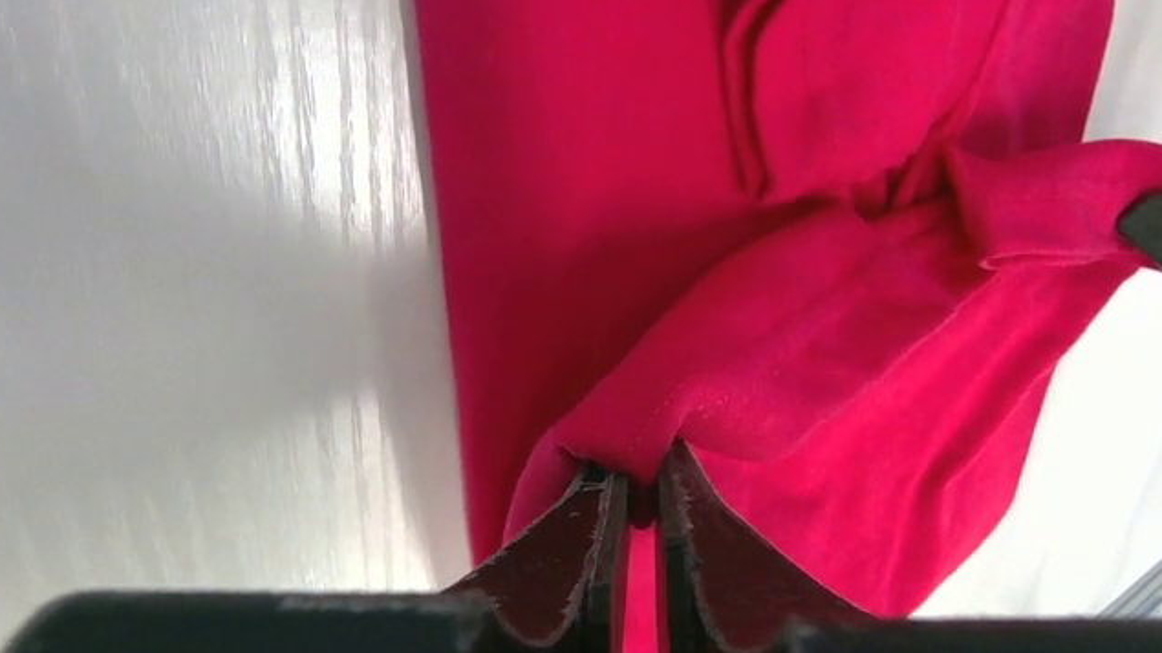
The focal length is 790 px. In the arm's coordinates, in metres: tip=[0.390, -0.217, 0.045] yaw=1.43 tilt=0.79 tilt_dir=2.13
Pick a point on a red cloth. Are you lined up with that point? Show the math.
Red cloth: at (782, 202)
Where the gripper would land if it went straight down: (563, 396)
Offset right in the image ≈ 0.059 m
Offset up in the image ≈ 0.036 m
Image right, in the arm's axes = (cos(yaw), sin(yaw)) = (cos(1.43), sin(1.43)) = (0.140, 0.990)
Image up, in the arm's axes = (-sin(yaw), cos(yaw)) = (-0.990, 0.140)
Move = offset right × image right + offset up × image up = 0.059 × (0.140, 0.990) + 0.036 × (-0.990, 0.140) = (-0.027, 0.063) m
Target = tip + move = (0.390, -0.217) + (-0.027, 0.063) = (0.363, -0.154) m
Distance to move = √((-0.027)² + 0.063²) = 0.069 m
Lined up (within 0.02 m)? 0.069 ≥ 0.02, so no
